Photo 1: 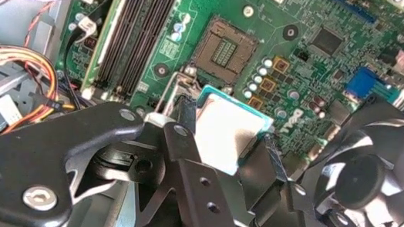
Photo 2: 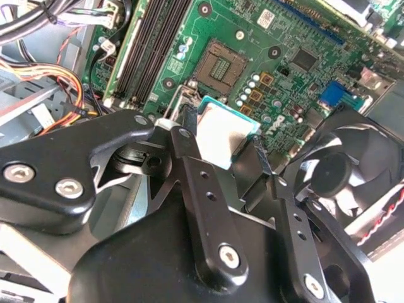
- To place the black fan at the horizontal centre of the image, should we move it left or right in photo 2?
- Left
